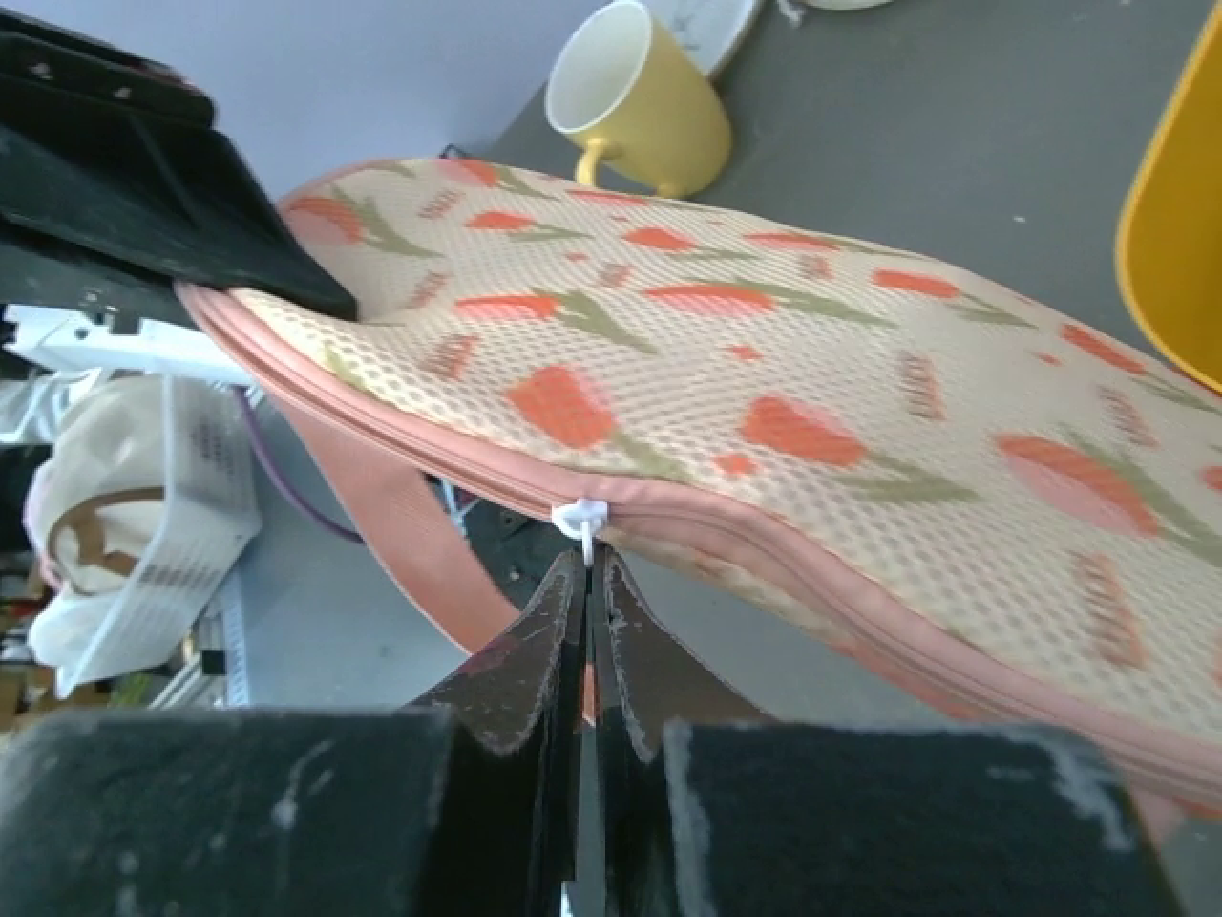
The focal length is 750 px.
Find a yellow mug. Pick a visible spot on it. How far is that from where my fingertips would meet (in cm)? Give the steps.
Where the fingertips would meet: at (591, 566), depth ~ 14.9 cm
Yellow mug: at (642, 106), depth ~ 41.6 cm
Ahead = object depth - fingertip depth = 41.6 - 14.9 = 26.7 cm
Right of the fingertips ~ 2.1 cm
Down from the fingertips ~ -22.0 cm
Straight-line distance = sqrt(ahead**2 + right**2 + down**2) = sqrt(26.7**2 + 2.1**2 + (-22.0)**2) = 34.7 cm
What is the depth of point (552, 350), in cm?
17.3
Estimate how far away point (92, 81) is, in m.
0.18
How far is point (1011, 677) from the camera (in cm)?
12.6
